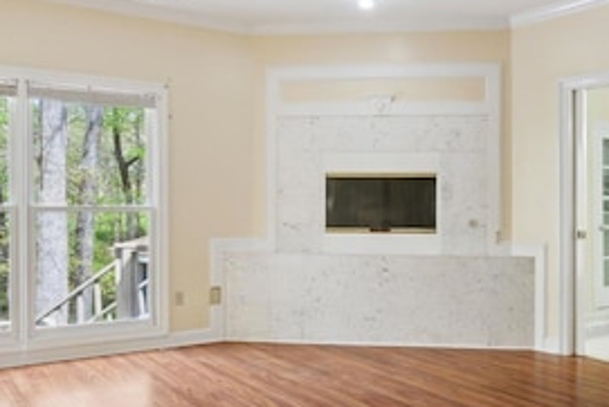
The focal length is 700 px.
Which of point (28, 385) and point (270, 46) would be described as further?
point (270, 46)

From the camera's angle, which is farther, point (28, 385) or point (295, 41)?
point (295, 41)

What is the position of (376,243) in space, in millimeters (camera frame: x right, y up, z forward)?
(622, -337, 5869)

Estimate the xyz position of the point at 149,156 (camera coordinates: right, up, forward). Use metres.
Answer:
(-1.21, 0.38, 5.98)

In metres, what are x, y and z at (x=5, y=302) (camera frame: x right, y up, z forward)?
(-2.08, -0.70, 5.49)

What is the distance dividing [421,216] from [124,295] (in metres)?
2.46

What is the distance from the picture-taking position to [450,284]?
18.6 ft

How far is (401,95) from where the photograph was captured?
586 cm

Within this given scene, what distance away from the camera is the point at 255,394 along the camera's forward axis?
14.6ft

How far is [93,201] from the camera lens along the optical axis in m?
5.78

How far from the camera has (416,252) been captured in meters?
5.76

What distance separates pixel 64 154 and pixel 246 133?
1426mm

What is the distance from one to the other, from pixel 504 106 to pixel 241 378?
294 cm

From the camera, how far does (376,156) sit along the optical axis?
591cm

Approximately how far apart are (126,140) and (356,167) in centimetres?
183

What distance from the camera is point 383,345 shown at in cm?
578

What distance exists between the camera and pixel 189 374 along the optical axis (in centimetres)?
504

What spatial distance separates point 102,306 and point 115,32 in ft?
7.03

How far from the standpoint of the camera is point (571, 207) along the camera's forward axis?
513 cm

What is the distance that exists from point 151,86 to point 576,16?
3.39 m

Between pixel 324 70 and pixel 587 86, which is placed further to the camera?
pixel 324 70
